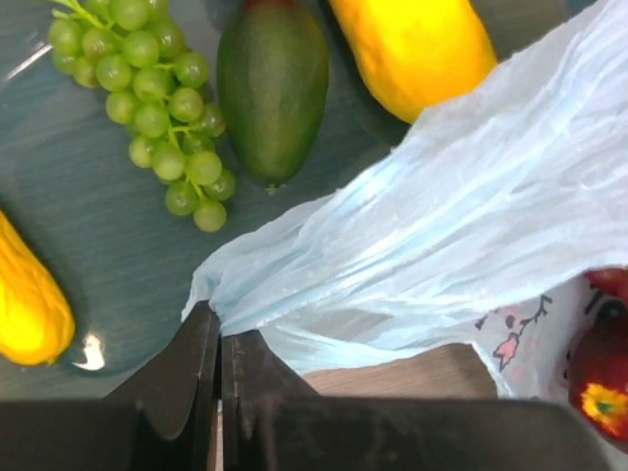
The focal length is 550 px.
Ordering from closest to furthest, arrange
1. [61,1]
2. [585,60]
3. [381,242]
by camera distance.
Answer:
[381,242]
[585,60]
[61,1]

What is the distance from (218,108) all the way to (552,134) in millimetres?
194

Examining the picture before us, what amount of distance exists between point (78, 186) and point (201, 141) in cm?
8.2

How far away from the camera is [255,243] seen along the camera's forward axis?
0.14m

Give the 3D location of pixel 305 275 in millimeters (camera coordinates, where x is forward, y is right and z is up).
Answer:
(133, -3, -10)

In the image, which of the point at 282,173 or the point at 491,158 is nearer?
the point at 491,158

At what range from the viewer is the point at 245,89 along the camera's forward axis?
275mm

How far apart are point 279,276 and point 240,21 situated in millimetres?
189

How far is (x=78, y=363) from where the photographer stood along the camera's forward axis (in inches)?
12.20

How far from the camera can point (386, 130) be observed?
0.34m

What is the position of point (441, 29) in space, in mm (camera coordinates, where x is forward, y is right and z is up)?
(280, 60, 100)

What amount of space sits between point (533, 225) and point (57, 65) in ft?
0.86

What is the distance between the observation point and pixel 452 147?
14.4cm

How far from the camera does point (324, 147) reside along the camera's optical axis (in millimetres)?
330

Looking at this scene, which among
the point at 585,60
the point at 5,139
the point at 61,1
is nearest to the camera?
the point at 585,60

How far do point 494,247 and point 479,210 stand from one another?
11 mm

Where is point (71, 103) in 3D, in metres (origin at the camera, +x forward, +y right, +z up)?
(0.313, -0.145, 0.079)

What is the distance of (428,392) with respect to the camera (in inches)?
13.15

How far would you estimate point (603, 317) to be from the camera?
0.982 ft

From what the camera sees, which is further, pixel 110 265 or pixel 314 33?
pixel 110 265

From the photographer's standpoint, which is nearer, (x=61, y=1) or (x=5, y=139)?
(x=61, y=1)

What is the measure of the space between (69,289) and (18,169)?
3.09 inches

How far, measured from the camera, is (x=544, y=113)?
0.15m
